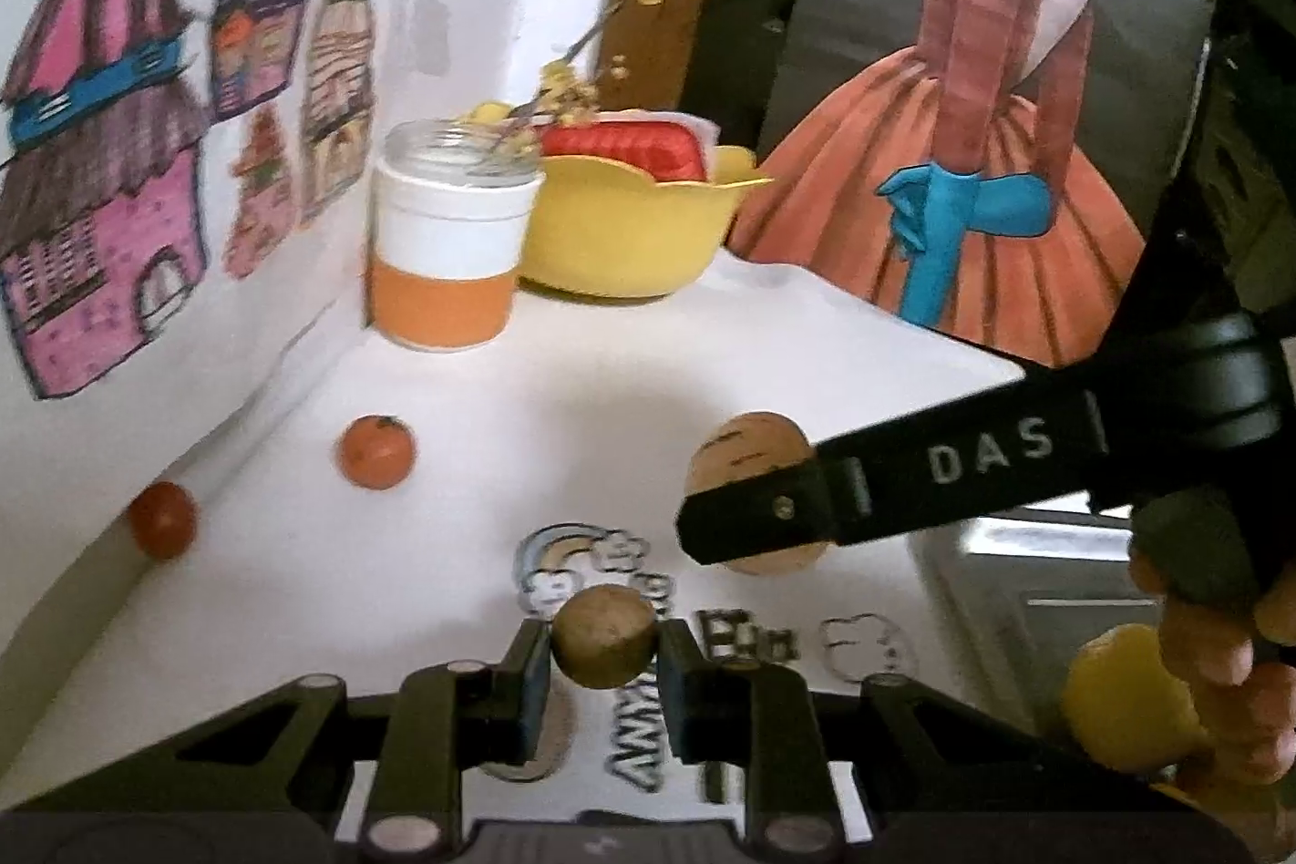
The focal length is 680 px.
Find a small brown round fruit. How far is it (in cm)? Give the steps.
Location: (603, 633)
Edge pixels: (604, 584), (604, 689)
Size in the image = 689 - 584 = 105 px
Real size ≈ 2.6 cm
Depth = focal length * real size / size in the image = 680 * 2.6 / 105 = 16.8 cm
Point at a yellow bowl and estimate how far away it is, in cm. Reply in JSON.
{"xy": [608, 231], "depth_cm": 36.7}
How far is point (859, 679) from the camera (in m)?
0.22
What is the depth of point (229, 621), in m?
0.18
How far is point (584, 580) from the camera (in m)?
0.23
